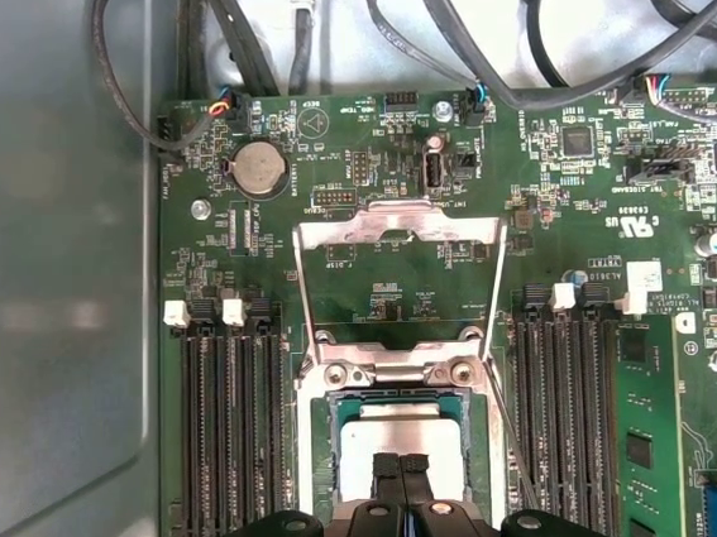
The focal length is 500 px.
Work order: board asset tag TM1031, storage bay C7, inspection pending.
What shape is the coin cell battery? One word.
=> Round
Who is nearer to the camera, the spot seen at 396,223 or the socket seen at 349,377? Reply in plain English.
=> The closer one is the spot seen at 396,223.
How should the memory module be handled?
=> Hold it by its edges and avoid touching the contacts or chips.
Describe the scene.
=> A green server motherboard sits in a metal chassis, with an open processor socket frame near the middle and rows of dark memory slots on both sides. Cables run along the top, and a coin cell battery sits at the upper left. The tips of a black gripper reach in from the bottom, over the processor.
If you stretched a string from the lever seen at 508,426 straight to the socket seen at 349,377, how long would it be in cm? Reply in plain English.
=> Around 6.0 centimetres.
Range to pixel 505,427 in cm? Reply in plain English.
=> I'd say 18.1 centimetres.
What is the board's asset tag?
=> The board's asset tag is TM1031.
